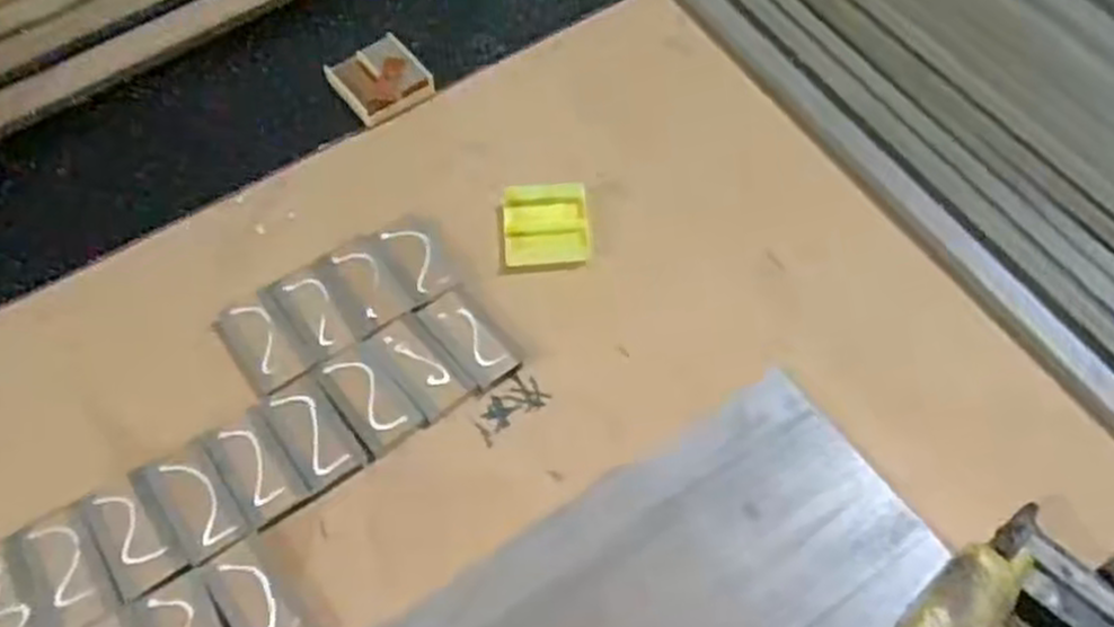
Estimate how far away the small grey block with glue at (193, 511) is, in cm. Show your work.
Edge pixels: (169, 458), (223, 548)
Real size: about 6.7 cm
Size in the image = sqrt((223 - 169)^2 + (548 - 458)^2) = 105 px
Focal length: about 900 px
Distance from the camera = focal length * real size / size in the image = 900 * 6.7 / 105 = 57.4 cm
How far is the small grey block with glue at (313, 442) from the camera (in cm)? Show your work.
Edge pixels: (285, 387), (340, 478)
Real size: about 7.0 cm
Size in the image = sqrt((340 - 285)^2 + (478 - 387)^2) = 106 px
Distance from the camera = focal length * real size / size in the image = 900 * 7.0 / 106 = 59.4 cm
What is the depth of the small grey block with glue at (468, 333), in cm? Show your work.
Edge pixels: (434, 300), (503, 376)
Real size: about 7.2 cm
Size in the image = sqrt((503 - 434)^2 + (376 - 300)^2) = 103 px
Distance from the camera = focal length * real size / size in the image = 900 * 7.2 / 103 = 62.9 cm
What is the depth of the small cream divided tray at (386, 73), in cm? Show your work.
Edge pixels: (343, 100), (420, 60)
Real size: about 7.3 cm
Size in the image = sqrt((420 - 343)^2 + (100 - 60)^2) = 87 px
Distance from the camera = focal length * real size / size in the image = 900 * 7.3 / 87 = 75.5 cm
